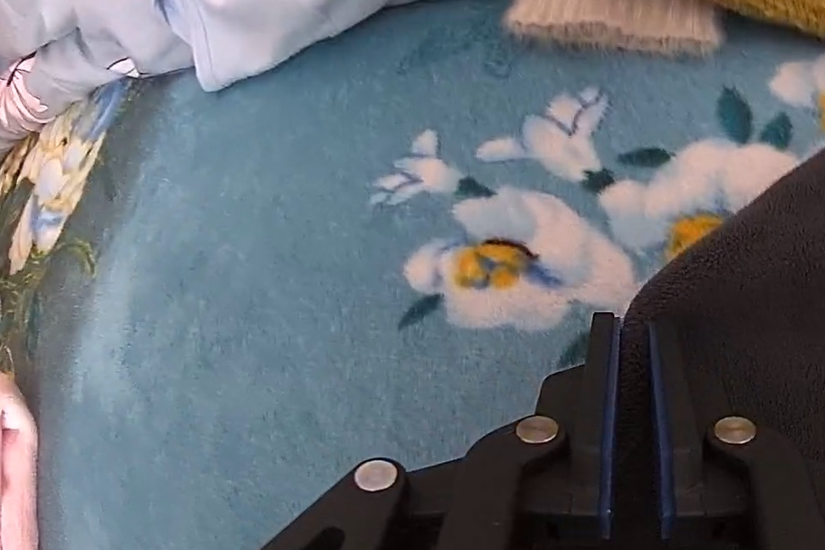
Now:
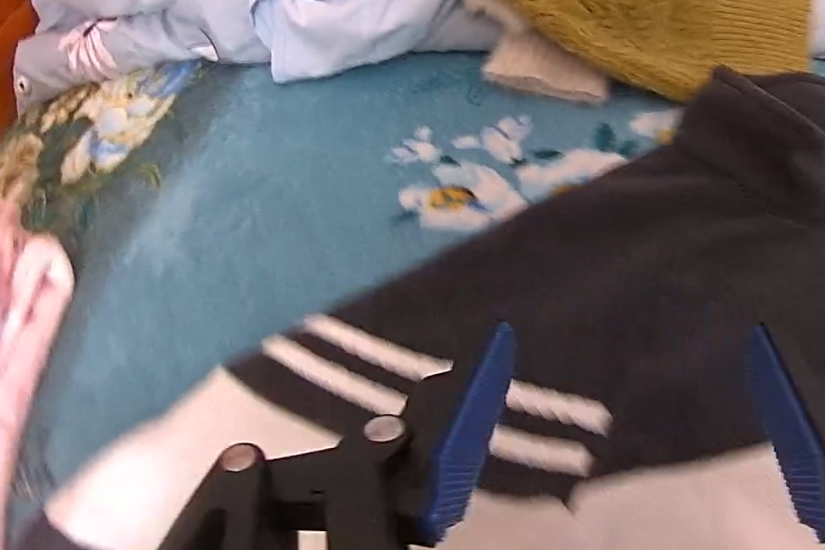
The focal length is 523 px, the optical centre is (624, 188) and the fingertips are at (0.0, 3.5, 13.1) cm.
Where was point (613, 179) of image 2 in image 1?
[797, 206]
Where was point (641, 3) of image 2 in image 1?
out of view
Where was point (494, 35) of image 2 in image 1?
out of view
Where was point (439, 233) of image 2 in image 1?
[485, 336]
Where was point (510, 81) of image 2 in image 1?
[552, 31]
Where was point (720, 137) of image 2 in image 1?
out of view
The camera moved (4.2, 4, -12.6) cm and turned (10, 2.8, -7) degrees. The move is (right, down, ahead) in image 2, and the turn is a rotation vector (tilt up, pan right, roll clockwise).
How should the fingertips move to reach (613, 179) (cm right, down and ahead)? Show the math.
Match in image 1: (797, 206)
Lens distortion: small
With the camera's turn undone = (797, 206) rotated by (-10, -2.8, 7) degrees = (764, 318)
Shift in x = 764 − 613 = 151 px
Pixels from centre = 764 − 624 = 140 px
Depth = (focal length × move right − pixels from centre × move ahead) / shift = (523 × 4.2 − 140 × (-12.6)) / 151 = (2196.6 − (-1764)) / 151 = 3960.6 / 151 = 26.2 cm
Right of the camera = (x − centre x) × depth / focal length = (613 − 624) × 26.2 / 523 = -0.6 cm
Down from the camera = (y − centre y) × depth / focal length = (179 − 188) × 26.2 / 523 = -0.5 cm
Offset = (right, down, depth) − fingertips = (-0.6, -0.5, 26.2) − (0.0, 3.5, 13.1) = (-0.6, -4.0, 13.1) cm
Is that point where the fingertips would close? no
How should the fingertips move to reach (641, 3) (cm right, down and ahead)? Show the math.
Match in image 1: out of view, so can't triangulate
Depth by eye ≈ 31.2 cm
Right of the camera ≈ 1.1 cm
Down from the camera ≈ -11.5 cm
Offset = (right, down, depth) − fingertips = (1.1, -11.5, 31.2) − (0.0, 3.5, 13.1) = (1.1, -15.0, 18.1) cm
Is that point where the fingertips would close? no
